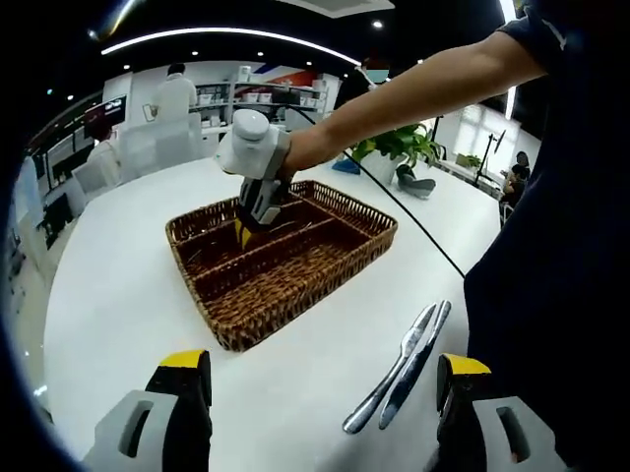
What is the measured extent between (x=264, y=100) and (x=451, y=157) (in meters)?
4.30

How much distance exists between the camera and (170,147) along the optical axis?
0.69m

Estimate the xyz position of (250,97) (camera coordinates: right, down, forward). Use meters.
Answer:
(-1.541, -3.157, 3.136)

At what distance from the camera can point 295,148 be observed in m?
0.21

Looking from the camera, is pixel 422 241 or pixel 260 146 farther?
pixel 422 241

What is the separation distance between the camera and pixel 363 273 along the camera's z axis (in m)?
0.32

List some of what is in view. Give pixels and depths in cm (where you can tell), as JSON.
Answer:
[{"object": "white counter", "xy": [128, 285]}, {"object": "basket", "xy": [296, 295], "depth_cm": 21.3}]

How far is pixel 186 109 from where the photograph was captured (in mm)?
664

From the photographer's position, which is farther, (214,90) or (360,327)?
(214,90)

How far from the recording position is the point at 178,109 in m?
0.63

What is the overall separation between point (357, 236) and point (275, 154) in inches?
7.41

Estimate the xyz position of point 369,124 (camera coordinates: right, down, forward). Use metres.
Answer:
(0.047, -0.140, 0.191)

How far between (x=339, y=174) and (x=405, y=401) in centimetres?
72.7

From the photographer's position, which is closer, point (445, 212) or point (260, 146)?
point (260, 146)

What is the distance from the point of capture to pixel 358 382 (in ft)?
0.61

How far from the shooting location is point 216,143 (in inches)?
80.43

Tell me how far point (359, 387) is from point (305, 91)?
209.19 inches

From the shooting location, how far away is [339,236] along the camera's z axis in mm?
361
